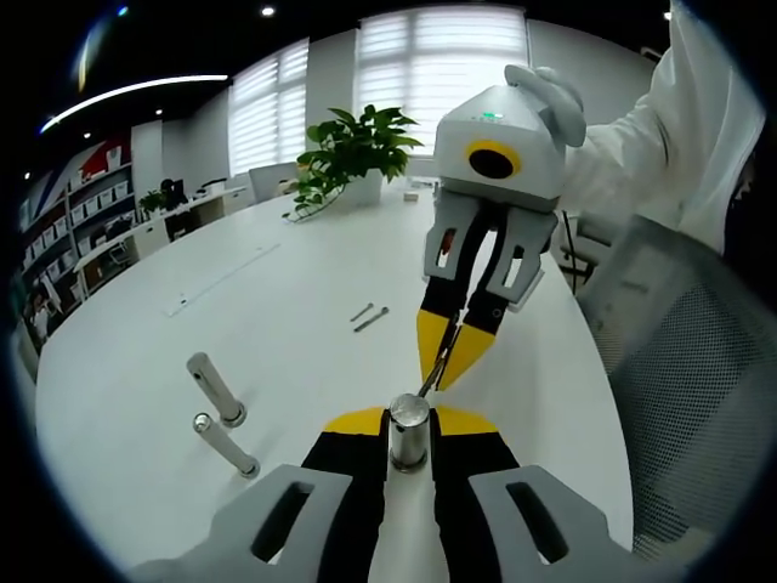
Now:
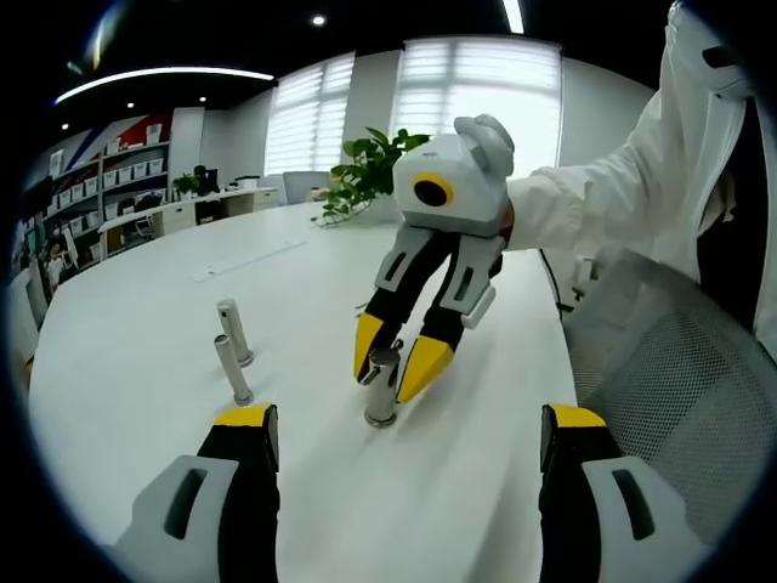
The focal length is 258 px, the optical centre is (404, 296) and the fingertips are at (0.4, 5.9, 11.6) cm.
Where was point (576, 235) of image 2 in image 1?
[610, 198]
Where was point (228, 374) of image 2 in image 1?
[220, 450]
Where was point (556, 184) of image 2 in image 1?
[595, 144]
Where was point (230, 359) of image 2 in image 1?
[217, 436]
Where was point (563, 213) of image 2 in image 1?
[602, 175]
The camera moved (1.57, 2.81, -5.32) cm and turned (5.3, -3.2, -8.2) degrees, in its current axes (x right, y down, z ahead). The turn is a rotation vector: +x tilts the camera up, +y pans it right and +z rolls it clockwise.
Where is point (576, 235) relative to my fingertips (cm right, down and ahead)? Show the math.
Same point in image 1: (610, 198)
Lens distortion: too large to triangulate
Estimated depth ≈ 22.2 cm
Right of the camera ≈ 18.0 cm
Down from the camera ≈ -6.5 cm
From the fingertips = (right, down, depth) - fingertips = (18.0, -6.5, 22.2) - (0.4, 5.9, 11.6) = (17.6, -12.4, 10.6) cm
Between the fingers? no
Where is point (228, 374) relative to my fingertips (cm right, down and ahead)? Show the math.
Same point in image 1: (220, 450)
Lens distortion: too large to triangulate
Estimated depth ≈ 15.8 cm
Right of the camera ≈ -13.5 cm
Down from the camera ≈ 6.0 cm
From the fingertips = (right, down, depth) - fingertips = (-13.5, 6.0, 15.8) - (0.4, 5.9, 11.6) = (-13.9, 0.1, 4.2) cm
Between the fingers? no
